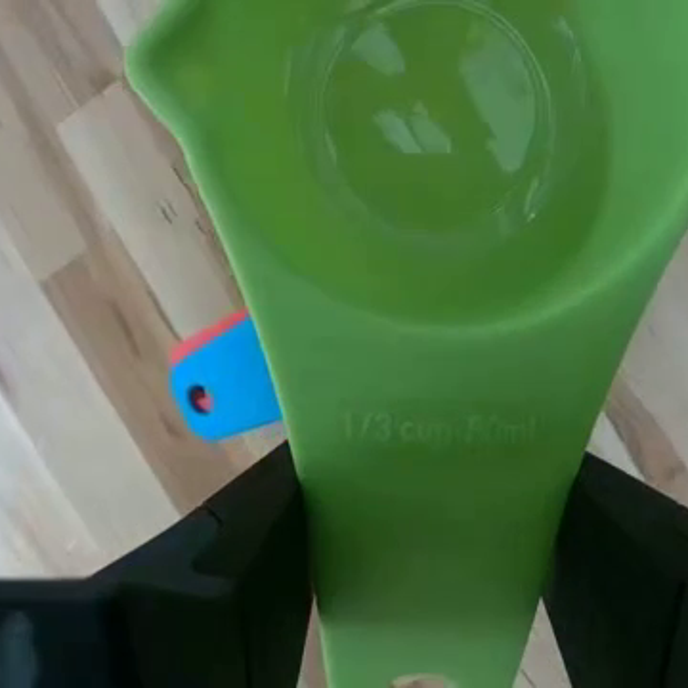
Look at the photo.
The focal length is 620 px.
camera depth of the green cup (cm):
8.6
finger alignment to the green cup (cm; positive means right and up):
(0.1, 5.2)
